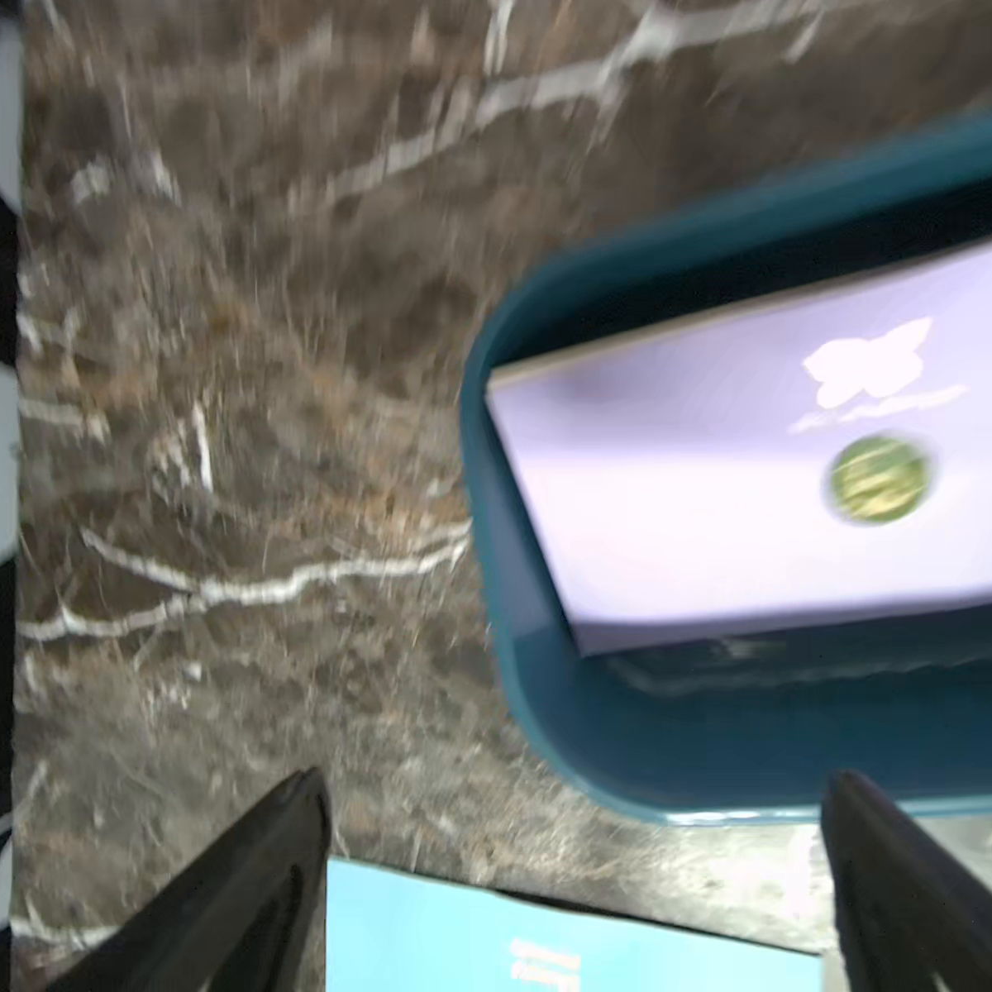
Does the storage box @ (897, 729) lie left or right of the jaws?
I'm going with right.

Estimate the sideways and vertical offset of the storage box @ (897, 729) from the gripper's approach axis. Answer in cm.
The gripper should go 10.9 centimetres right and 6.0 centimetres down.

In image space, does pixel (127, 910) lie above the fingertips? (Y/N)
N.

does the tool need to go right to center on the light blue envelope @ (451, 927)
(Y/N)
N

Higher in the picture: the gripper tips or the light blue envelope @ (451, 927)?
The gripper tips are higher in the picture.

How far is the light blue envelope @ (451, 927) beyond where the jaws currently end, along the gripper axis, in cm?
7.7 centimetres along the approach axis.

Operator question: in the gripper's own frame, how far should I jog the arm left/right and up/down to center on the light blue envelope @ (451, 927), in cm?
You'd move 4.9 centimetres left and 19.4 centimetres down.

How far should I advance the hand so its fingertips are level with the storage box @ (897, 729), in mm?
64 millimetres more.

